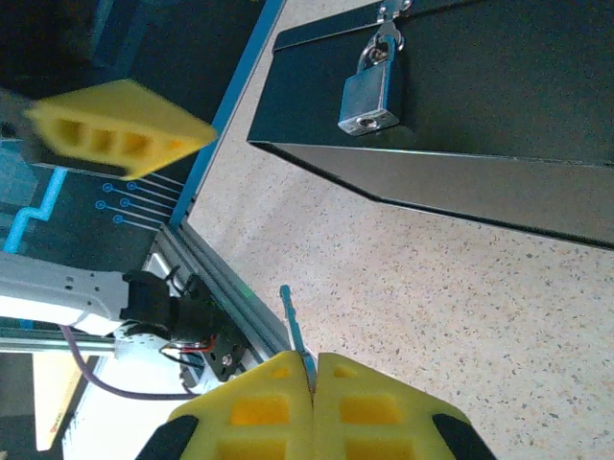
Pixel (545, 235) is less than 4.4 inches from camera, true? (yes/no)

no

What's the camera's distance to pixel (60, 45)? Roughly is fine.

around 6 inches

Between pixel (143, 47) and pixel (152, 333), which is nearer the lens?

pixel (152, 333)

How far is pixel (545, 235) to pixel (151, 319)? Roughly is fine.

around 17 inches

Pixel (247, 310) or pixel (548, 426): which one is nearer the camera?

pixel (548, 426)

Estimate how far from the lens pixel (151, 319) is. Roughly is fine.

around 18 inches

